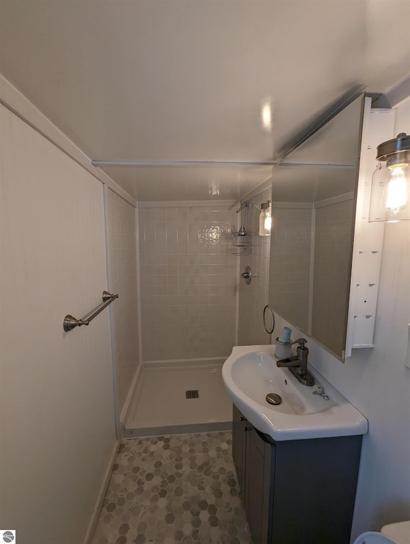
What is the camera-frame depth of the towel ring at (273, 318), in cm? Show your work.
Edge pixels: (268, 304), (268, 334)
Physical span across the line of sight ≈ 21.8 cm
Apparent span = 334 - 304 = 30 px
Focal length ≈ 220 px
Depth = focal length × physical span / apparent span = 220 × 21.8 / 30 = 159.9 cm
